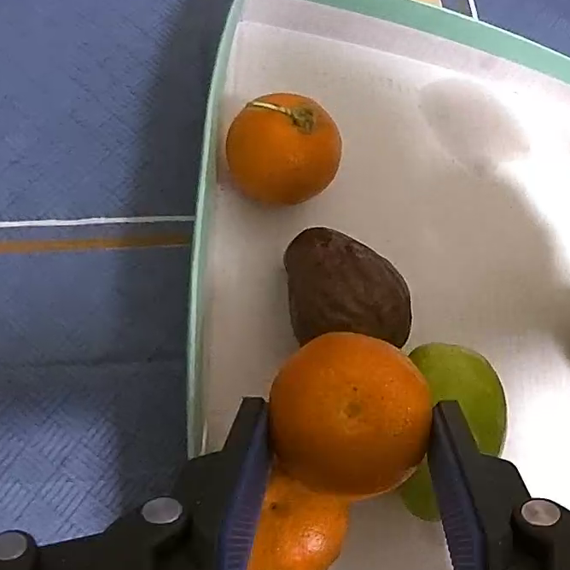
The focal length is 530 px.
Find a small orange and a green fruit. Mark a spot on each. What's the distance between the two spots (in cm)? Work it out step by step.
Small orange: pixel (281, 141), depth ≈ 14.6 cm
Green fruit: pixel (456, 372), depth ≈ 14.2 cm
Difference in the image plane ≈ 8.2 cm
Depth difference = 14.6 - 14.2 = 0.4 cm
Straight-line distance = √(difference in the image plane² + depth difference²) = √(8.2² + 0.4²) = 8.2 cm
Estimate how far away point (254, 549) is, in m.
0.113
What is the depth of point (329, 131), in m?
0.155
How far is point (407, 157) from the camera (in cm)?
19.7
